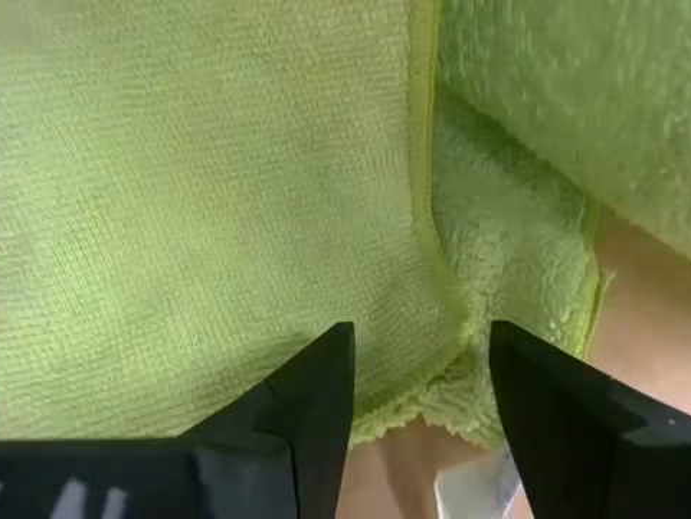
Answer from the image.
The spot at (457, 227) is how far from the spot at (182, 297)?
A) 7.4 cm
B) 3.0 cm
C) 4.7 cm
A
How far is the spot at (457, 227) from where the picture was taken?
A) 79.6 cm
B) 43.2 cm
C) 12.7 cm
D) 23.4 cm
C
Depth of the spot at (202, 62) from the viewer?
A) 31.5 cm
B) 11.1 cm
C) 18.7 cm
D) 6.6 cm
B
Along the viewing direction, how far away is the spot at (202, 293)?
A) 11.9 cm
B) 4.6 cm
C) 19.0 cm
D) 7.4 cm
A
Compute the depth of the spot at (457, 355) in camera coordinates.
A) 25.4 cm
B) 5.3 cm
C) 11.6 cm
C
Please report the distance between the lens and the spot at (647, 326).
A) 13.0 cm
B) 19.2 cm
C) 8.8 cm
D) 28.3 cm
A
